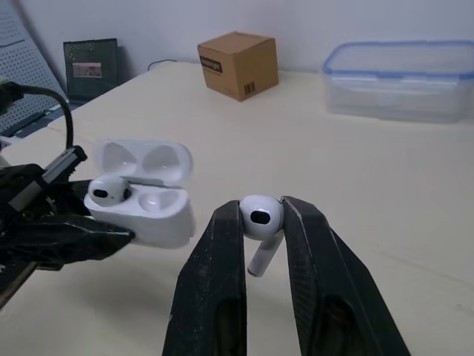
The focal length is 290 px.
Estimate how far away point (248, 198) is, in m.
0.097
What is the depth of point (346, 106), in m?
0.456
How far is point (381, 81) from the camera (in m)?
0.404
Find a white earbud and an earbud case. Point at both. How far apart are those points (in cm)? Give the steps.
White earbud: at (262, 211), depth ≈ 9.4 cm
Earbud case: at (157, 211), depth ≈ 13.8 cm
Offset in the image plane ≈ 4.7 cm
Depth offset = 13.8 - 9.4 = 4.4 cm
Distance = sqrt(offset in the image plane^2 + depth offset^2) = sqrt(4.7^2 + 4.4^2) = 6.4 cm
